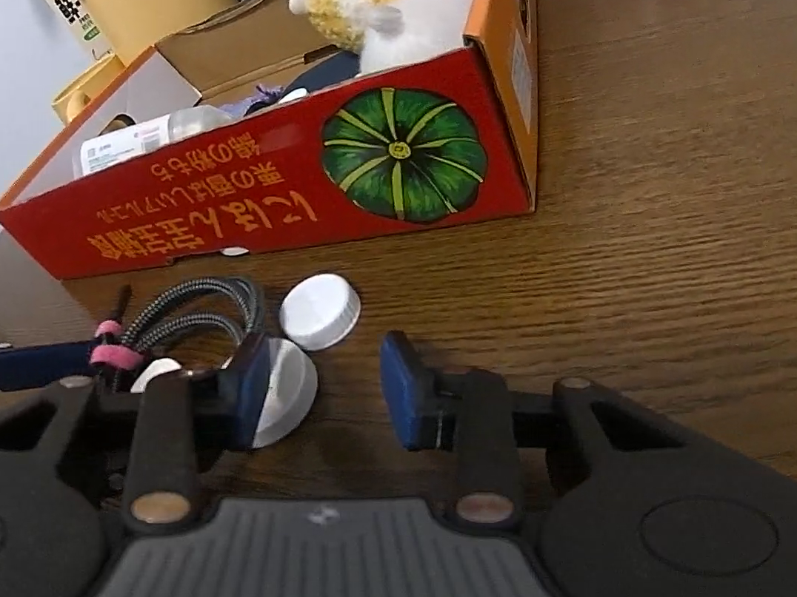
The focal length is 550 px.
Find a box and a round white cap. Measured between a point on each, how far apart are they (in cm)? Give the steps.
Box: at (292, 174), depth ~ 20.6 cm
Round white cap: at (321, 308), depth ~ 19.3 cm
Offset across the image ~ 4.9 cm
Depth offset = 20.6 - 19.3 = 1.3 cm
Distance = sqrt(offset across the image**2 + depth offset**2) = sqrt(4.9**2 + 1.3**2) = 5.1 cm
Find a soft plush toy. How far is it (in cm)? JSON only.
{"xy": [399, 15], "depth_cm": 21.0}
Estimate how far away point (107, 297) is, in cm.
30.2
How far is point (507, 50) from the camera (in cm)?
18.2
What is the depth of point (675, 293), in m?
0.135
